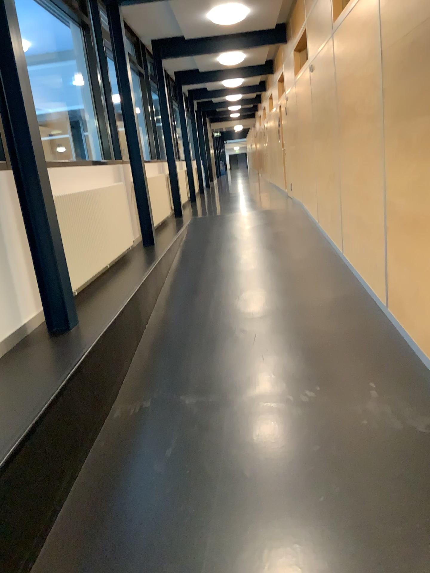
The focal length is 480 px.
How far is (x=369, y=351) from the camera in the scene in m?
3.35

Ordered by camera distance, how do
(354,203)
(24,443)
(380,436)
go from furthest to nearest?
(354,203) → (380,436) → (24,443)

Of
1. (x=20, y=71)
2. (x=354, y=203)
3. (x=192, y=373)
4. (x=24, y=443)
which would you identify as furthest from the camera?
(x=354, y=203)

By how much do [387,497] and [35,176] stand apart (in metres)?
2.55

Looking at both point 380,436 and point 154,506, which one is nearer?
point 154,506

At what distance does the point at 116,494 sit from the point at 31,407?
1.87 ft

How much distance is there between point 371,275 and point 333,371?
1407mm

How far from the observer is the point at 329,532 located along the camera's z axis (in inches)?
72.7

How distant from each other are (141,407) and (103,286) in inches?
58.8

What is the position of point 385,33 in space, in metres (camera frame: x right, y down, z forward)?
(1.13, -1.62, 3.13)

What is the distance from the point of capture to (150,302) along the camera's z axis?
4.39 metres

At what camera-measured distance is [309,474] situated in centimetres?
219

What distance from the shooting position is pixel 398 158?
10.4 feet

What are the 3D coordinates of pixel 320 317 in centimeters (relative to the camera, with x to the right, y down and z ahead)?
(88, 31, 396)

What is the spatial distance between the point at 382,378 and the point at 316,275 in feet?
6.74

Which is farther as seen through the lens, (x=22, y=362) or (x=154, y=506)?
(x=22, y=362)

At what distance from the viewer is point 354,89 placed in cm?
406

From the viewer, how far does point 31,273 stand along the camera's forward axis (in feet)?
10.3

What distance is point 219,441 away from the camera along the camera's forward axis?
2.54 meters

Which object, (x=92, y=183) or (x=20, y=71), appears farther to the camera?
(x=92, y=183)

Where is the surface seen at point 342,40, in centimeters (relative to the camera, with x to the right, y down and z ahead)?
(114, -213, 422)

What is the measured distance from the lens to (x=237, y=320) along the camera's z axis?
4113 mm

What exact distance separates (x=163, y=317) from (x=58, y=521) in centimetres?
239
